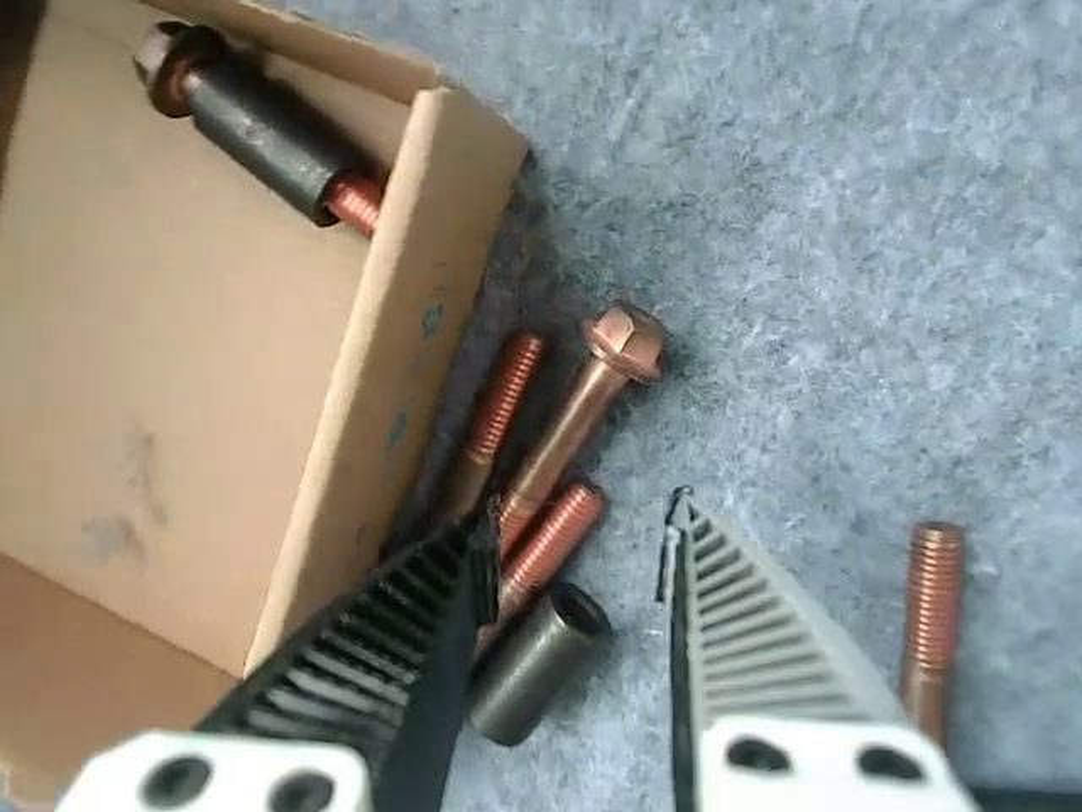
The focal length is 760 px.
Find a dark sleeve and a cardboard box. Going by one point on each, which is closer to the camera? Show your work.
Dark sleeve: pixel (536, 660), depth ≈ 16.4 cm
Cardboard box: pixel (366, 423), depth ≈ 13.2 cm
Comparison: 13.2 < 16.4
Answer: cardboard box
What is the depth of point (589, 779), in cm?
18.3
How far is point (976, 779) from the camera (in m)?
0.161
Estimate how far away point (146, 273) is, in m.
0.184
